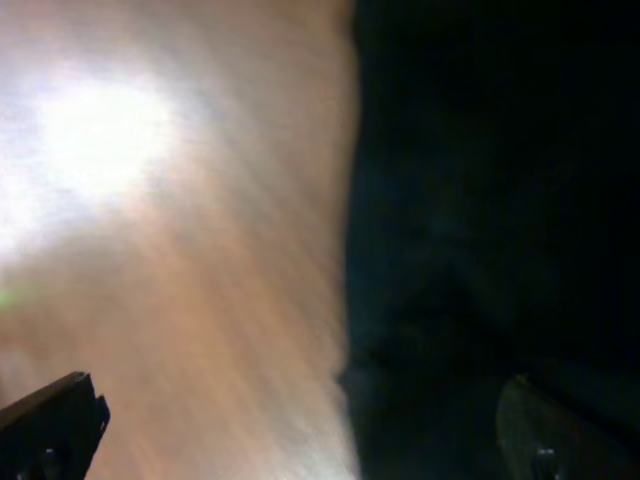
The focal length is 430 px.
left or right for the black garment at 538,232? right
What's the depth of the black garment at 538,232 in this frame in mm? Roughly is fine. 188
